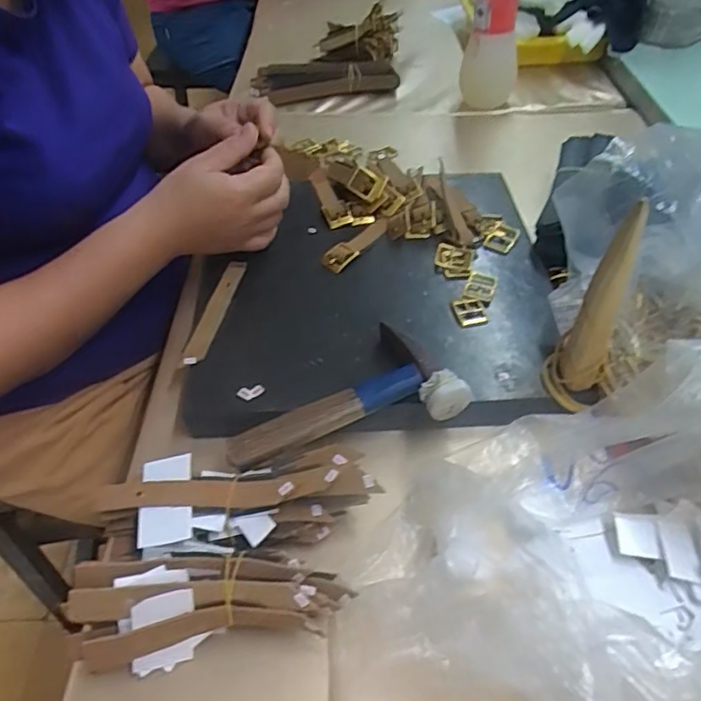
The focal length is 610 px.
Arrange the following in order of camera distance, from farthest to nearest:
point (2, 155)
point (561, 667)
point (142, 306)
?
point (142, 306) > point (2, 155) > point (561, 667)

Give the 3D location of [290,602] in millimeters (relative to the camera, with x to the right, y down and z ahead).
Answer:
(-32, 137, 330)

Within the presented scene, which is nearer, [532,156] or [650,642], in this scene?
[650,642]

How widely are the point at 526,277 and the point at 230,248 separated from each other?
0.254 m

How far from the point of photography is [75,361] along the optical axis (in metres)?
0.534

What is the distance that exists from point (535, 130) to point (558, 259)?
291 mm

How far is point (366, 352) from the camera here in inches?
18.27

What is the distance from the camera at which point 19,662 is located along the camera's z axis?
975mm

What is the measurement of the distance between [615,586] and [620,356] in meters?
0.161

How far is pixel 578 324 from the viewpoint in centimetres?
41.2

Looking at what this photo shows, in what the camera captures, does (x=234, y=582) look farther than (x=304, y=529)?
No

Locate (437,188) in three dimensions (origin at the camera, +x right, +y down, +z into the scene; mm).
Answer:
(84, -157, 588)

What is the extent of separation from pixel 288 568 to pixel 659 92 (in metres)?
0.798

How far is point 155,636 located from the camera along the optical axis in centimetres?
32.1

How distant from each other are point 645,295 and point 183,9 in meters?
1.051

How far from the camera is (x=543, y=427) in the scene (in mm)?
406

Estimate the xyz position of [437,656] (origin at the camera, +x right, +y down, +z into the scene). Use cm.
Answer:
(4.1, 14.6, 29.0)

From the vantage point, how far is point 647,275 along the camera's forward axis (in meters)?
0.461

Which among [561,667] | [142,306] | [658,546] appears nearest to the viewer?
[561,667]

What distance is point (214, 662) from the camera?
1.119 ft

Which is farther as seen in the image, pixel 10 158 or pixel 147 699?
pixel 10 158

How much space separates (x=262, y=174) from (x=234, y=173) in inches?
0.95

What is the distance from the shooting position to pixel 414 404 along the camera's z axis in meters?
0.431
